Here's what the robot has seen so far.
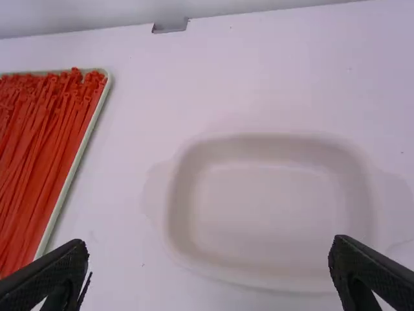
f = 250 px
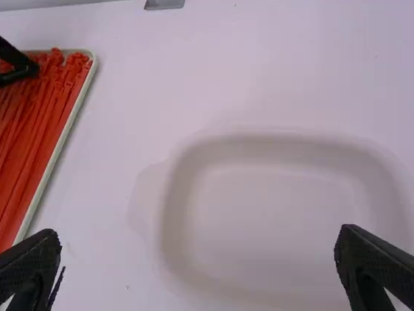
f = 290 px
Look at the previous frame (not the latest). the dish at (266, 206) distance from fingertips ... 18.0 cm
